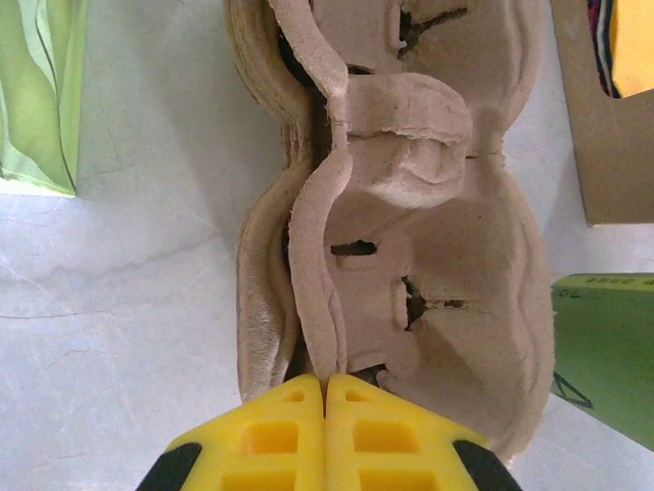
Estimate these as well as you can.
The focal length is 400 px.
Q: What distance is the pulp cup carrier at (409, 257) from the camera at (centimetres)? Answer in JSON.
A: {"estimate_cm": 15.7}
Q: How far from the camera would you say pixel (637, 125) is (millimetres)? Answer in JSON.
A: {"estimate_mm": 184}
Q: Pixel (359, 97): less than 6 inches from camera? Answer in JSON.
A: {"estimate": true}
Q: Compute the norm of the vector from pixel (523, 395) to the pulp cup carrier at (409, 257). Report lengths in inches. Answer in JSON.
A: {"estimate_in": 2.5}
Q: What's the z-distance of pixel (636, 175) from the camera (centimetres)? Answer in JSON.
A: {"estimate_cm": 19.1}
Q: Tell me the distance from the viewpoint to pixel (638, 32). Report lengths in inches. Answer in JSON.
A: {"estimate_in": 7.2}
